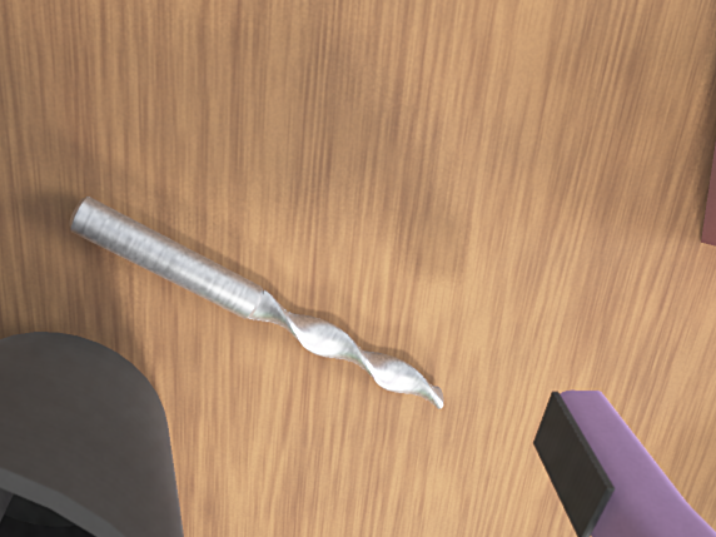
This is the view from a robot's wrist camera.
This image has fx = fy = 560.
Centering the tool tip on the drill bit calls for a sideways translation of 1.3 centimetres to the left.
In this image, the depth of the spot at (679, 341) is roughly 17.3 centimetres.
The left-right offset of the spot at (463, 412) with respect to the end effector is 5.4 centimetres to the right.
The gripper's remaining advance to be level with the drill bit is 3.6 centimetres.
